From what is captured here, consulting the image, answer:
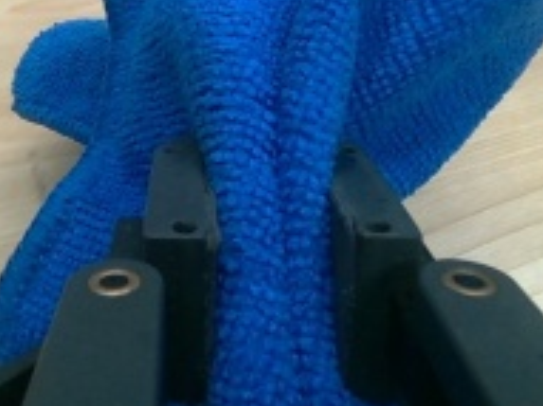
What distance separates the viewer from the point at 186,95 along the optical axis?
101mm

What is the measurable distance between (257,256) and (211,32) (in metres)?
0.037

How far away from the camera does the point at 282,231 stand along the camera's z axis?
0.090m

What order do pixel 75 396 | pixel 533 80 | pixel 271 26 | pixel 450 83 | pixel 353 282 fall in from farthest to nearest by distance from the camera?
pixel 533 80 → pixel 450 83 → pixel 271 26 → pixel 353 282 → pixel 75 396

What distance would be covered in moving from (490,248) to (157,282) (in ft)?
0.515

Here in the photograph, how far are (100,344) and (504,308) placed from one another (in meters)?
0.043

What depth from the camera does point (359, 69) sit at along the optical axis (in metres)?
0.114

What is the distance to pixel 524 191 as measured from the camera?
222mm

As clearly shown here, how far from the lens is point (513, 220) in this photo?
0.214 metres

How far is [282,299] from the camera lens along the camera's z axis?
0.281 feet

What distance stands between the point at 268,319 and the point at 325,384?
11 millimetres

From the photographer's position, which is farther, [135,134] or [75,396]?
[135,134]

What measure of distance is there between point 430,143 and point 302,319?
0.221ft

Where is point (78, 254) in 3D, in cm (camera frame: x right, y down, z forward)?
(-3.5, 0.9, 10.8)

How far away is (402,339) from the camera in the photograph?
0.082 metres

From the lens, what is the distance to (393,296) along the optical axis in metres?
0.082

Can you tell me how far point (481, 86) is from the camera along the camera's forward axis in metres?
0.133

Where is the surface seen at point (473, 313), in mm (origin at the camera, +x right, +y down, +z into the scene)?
(21, 12, 71)

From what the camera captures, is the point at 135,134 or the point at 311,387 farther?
the point at 135,134

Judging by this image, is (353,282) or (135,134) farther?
(135,134)

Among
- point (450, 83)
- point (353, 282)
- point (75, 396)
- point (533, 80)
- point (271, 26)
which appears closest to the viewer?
point (75, 396)

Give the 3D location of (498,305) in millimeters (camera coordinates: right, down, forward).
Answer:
(24, 11, 72)
